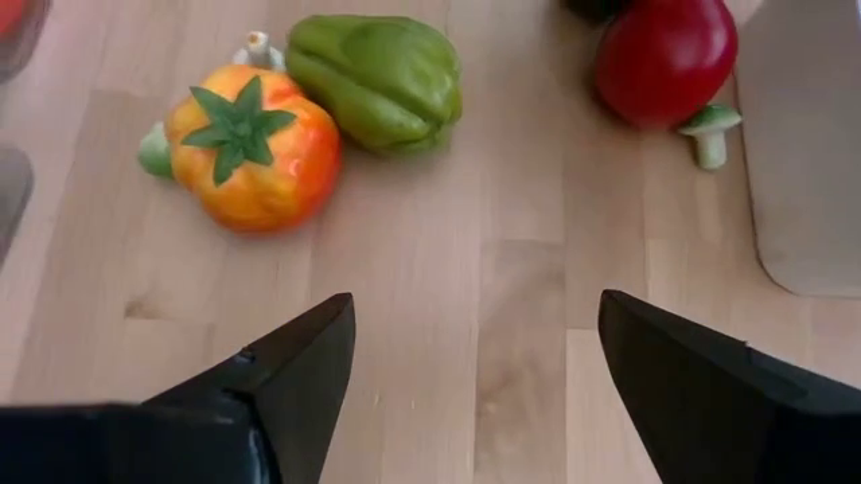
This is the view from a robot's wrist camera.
If the orange pepper at pixel [256, 148] were knocked directly away from the apple at pixel [666, 57], would it slide toward the left or right edge of the picture?
left
Measuring distance in pixels from the image's bottom edge, which of the apple at pixel [666, 57] or the orange pepper at pixel [256, 148] is closer?
the orange pepper
Which way should I push the green pepper at pixel [384, 78] to get it closer to the apple at pixel [666, 57]: left or right, from the camera's view?
right
